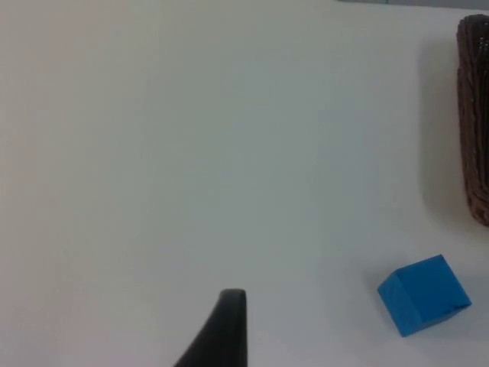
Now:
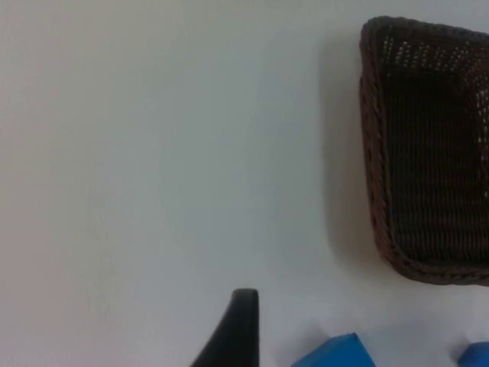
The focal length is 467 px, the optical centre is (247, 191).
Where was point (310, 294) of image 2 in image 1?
[399, 235]
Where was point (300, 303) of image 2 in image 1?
[389, 241]
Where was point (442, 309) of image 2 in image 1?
out of view
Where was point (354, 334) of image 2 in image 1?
[441, 256]
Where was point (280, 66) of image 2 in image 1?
[382, 59]
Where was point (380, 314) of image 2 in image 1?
[468, 263]
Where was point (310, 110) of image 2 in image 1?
[408, 94]
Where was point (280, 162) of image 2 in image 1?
[378, 130]
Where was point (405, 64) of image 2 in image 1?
out of view
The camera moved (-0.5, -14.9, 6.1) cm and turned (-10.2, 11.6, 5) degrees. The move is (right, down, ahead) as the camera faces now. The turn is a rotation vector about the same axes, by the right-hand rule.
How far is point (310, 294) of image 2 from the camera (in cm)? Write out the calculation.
Match in image 1: (399, 235)
Lens distortion: small
With the camera's turn undone = (399, 235) rotated by (10.2, -11.6, -5) degrees = (299, 143)
Shift in y = 143 − 294 = -151 px
Pixels from centre = 143 − 191 = -48 px
Depth = (focal length × move down − pixels from centre × move ahead) / shift = (467 × (-14.9) − (-48) × 6.1) / (-151) = (-6958.3 − (-292.8)) / (-151) = -6665.5 / (-151) = 44.1 cm
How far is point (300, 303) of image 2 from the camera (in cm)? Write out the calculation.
Match in image 1: (389, 241)
Lens distortion: small
With the camera's turn undone = (389, 241) rotated by (10.2, -11.6, -5) degrees = (290, 149)
Shift in y = 149 − 303 = -154 px
Pixels from centre = 149 − 191 = -42 px
Depth = (focal length × move down − pixels from centre × move ahead) / shift = (467 × (-14.9) − (-42) × 6.1) / (-154) = (-6958.3 − (-256.2)) / (-154) = -6702.1 / (-154) = 43.5 cm
